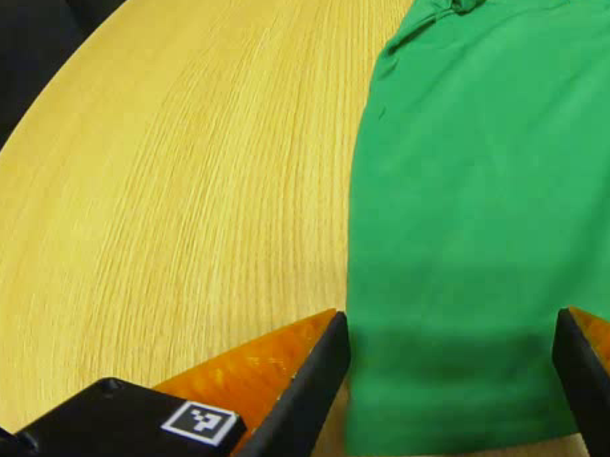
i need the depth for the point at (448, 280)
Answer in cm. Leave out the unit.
16.6
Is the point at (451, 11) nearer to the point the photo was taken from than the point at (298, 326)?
no
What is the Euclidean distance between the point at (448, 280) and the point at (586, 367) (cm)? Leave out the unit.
7.5
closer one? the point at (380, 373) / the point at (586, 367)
point at (586, 367)
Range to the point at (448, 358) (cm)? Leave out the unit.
15.0
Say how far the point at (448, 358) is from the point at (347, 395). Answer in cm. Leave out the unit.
4.3
